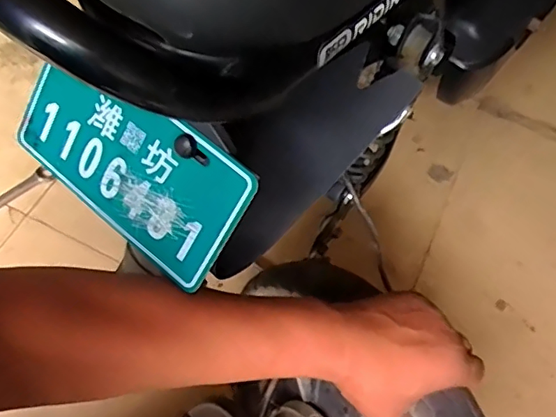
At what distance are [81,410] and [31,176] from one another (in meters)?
0.406

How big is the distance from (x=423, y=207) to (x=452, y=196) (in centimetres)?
6.2

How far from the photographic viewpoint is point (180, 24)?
0.834 feet

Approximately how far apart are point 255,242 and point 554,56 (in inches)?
38.89

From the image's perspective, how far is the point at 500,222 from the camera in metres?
0.946

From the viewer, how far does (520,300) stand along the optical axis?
87.5cm

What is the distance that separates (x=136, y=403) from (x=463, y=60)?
603 millimetres

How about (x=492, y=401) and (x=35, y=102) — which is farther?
(x=492, y=401)

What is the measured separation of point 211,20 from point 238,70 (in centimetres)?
2.9

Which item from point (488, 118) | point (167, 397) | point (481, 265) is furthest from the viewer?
point (488, 118)

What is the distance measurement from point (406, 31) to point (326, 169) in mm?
145

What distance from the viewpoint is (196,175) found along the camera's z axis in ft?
1.127

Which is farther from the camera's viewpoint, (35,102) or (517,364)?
(517,364)

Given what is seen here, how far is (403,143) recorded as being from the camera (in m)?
0.986

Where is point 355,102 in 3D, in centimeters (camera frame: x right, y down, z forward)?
(5.6, -7.8, 41.0)

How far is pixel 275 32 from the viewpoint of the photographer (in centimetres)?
27.3

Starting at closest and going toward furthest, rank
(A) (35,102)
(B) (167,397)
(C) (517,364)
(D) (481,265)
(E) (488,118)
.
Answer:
1. (A) (35,102)
2. (B) (167,397)
3. (C) (517,364)
4. (D) (481,265)
5. (E) (488,118)

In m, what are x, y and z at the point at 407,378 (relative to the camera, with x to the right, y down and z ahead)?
(0.093, 0.125, 0.403)

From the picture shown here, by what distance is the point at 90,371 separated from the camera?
0.306m

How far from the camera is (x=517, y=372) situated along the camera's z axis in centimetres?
81.1

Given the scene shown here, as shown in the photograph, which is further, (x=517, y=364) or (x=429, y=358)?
(x=517, y=364)

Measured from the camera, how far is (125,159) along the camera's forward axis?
1.189 feet

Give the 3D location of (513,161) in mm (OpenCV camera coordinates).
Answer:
(409, -82, 997)
